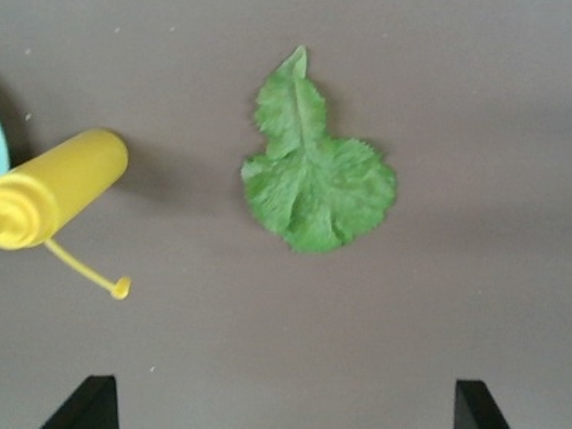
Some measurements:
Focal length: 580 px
The yellow squeeze bottle lies to the gripper's left.
The along-axis distance from the fingertips to the yellow squeeze bottle works out to 180 millimetres.
